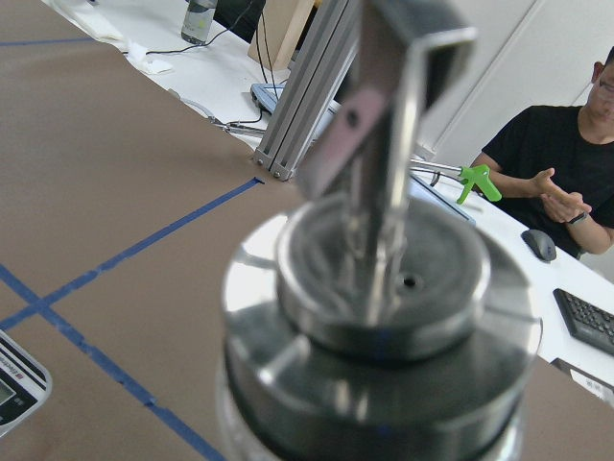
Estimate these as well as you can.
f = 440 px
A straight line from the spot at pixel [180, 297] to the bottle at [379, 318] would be 37 centimetres long.
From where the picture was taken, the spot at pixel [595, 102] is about 130 centimetres away.
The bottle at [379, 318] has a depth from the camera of 10 centimetres.
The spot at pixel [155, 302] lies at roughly 42 centimetres from the camera.
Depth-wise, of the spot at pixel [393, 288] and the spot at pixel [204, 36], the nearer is the spot at pixel [393, 288].
